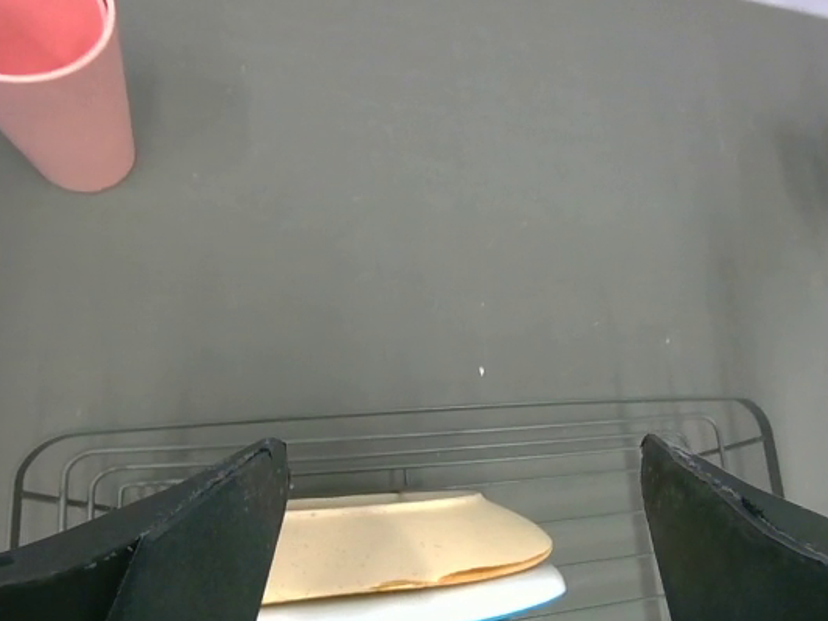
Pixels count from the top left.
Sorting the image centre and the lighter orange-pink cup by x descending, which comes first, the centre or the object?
the centre
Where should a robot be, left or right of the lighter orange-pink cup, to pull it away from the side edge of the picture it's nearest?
right
